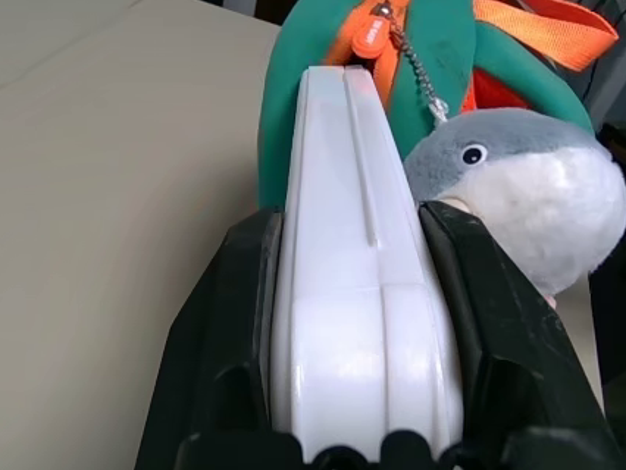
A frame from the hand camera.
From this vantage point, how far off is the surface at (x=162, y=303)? 40.9 centimeters
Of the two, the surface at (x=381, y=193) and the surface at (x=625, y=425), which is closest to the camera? the surface at (x=381, y=193)
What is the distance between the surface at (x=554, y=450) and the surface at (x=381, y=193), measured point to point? 6.5 centimeters
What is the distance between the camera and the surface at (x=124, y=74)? 61.1 centimeters
